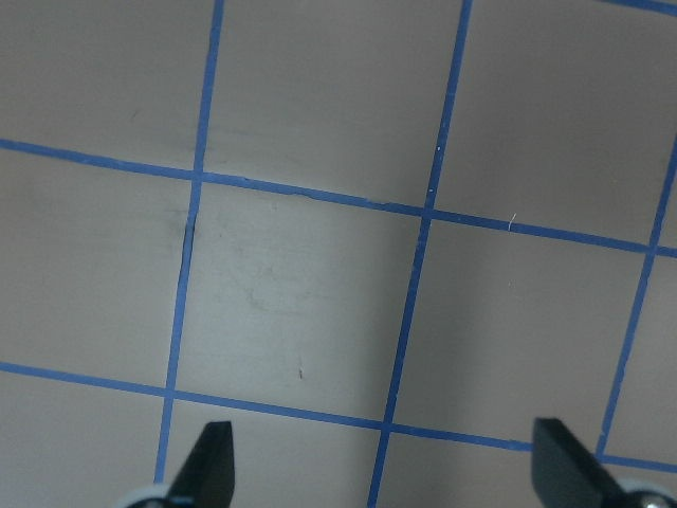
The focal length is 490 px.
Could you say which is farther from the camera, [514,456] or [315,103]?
[514,456]

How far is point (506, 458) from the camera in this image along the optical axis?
0.544 metres

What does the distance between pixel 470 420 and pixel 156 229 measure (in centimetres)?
39.5

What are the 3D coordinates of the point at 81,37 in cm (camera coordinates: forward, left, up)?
(48.3, 25.9, 21.3)

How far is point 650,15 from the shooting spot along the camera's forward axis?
481 millimetres

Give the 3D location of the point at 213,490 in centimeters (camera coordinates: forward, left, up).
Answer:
(12.3, 3.3, -6.0)

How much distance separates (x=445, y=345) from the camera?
52.7cm

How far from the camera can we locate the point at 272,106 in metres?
0.492

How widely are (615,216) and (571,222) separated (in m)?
0.046

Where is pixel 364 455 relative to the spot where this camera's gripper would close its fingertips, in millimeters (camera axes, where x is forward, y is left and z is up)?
(383, -12, -166)

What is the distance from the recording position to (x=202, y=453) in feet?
0.408

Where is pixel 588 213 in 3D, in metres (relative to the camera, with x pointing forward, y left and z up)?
(0.508, -0.255, 0.041)

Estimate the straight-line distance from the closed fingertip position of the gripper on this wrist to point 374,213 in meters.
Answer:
0.361

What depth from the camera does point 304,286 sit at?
518 mm

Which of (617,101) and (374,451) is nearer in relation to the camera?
(617,101)

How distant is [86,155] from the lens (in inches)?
19.62

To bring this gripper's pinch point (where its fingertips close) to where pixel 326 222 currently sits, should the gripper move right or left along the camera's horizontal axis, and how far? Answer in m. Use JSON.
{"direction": "left", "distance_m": 0.029}

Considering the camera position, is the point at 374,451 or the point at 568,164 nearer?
the point at 568,164

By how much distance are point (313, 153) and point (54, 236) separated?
0.284 metres

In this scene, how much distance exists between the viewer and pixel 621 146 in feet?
1.636

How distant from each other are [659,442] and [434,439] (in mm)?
252

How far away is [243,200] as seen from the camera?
505 millimetres

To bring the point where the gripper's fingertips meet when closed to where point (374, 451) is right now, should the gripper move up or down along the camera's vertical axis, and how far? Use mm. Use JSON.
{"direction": "down", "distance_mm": 162}

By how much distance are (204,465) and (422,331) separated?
42.4 centimetres

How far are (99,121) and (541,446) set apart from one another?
0.502 metres
